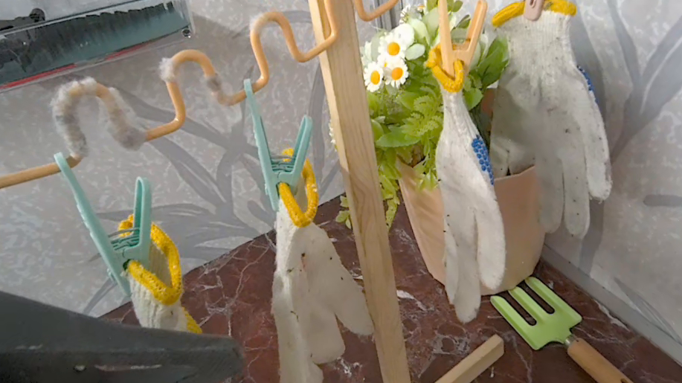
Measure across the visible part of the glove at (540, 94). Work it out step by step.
Actual size ≈ 19.3 cm
Opposite edges: (528, 20), (561, 222)
Apparent size = √((561 − 528)² + (222 − 20)²) = 205 px
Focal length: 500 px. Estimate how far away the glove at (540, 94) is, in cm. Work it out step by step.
Distance from the camera = focal length × actual size / apparent size = 500 × 19.3 / 205 = 47.1 cm
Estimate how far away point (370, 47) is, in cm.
44.7
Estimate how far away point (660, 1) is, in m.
0.44
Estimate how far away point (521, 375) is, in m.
0.54
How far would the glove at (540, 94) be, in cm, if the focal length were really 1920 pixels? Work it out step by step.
Distance from the camera = focal length × actual size / apparent size = 1920 × 19.3 / 205 = 180.8 cm
